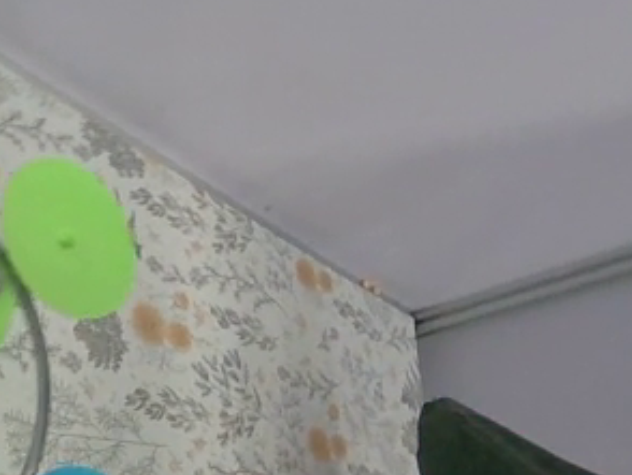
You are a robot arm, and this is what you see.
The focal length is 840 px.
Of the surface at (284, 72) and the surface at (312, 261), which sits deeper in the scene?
surface at (312, 261)
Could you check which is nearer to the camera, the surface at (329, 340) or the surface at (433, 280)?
surface at (329, 340)
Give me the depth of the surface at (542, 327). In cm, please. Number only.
114.3
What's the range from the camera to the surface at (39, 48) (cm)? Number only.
71.6
